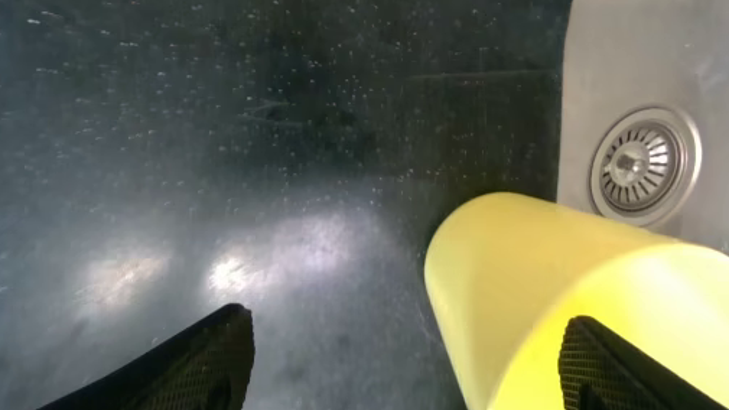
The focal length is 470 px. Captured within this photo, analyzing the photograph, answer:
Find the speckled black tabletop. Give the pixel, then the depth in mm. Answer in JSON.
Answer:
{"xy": [149, 107], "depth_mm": 143}

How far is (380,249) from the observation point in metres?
0.173

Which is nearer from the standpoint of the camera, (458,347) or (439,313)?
(458,347)

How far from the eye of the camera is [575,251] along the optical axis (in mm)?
107

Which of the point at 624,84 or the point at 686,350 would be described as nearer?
the point at 686,350

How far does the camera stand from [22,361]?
0.509 feet

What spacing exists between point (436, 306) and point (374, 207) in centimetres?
4.1

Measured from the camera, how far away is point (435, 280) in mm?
160

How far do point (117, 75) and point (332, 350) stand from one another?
119 millimetres

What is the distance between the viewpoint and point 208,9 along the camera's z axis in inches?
5.50

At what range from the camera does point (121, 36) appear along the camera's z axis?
0.449ft

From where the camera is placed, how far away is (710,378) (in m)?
0.119

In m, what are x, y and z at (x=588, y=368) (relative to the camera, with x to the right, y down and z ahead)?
(0.036, 0.027, 0.074)

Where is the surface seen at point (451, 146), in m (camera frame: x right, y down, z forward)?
(0.032, -0.021, 0.169)

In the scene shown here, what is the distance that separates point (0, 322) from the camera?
0.494 feet

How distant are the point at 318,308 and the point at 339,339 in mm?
16

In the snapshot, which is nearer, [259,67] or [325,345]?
[259,67]

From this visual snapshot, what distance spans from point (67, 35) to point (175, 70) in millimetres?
29
